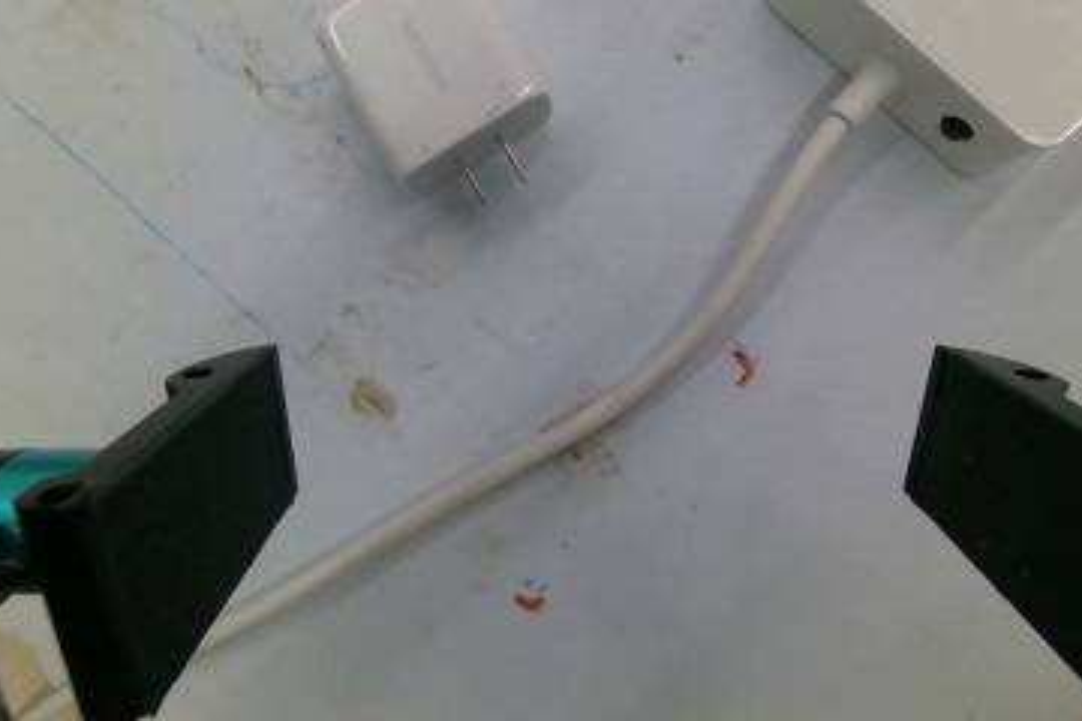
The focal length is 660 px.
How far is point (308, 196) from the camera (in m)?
0.201
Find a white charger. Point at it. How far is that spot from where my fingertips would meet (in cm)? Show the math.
Where the fingertips would meet: at (596, 403), depth ≈ 11.4 cm
White charger: at (428, 58), depth ≈ 16.9 cm
Forward = object depth − fingertip depth = 16.9 − 11.4 = 5.5 cm
Right of the fingertips ≈ -3.9 cm
Down from the fingertips ≈ -8.6 cm
Distance = √(forward² + right² + down²) = √(5.5² + (-3.9)² + (-8.6)²) = 10.9 cm
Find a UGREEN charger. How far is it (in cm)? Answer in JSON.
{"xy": [1011, 67], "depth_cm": 15.8}
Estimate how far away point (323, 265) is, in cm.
20.2
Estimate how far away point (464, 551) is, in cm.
20.1
